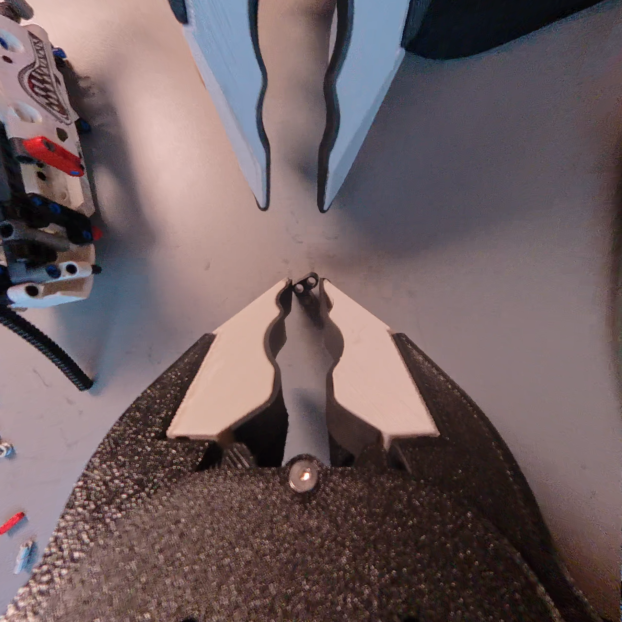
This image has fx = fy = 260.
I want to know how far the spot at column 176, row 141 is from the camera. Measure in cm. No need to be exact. 16 cm
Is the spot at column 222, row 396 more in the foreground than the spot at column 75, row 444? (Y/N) Y
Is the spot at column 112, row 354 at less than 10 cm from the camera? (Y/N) N
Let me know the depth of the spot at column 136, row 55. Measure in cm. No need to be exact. 16 cm
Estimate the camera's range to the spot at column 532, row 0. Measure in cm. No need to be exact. 14 cm
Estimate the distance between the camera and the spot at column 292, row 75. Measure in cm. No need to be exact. 16 cm
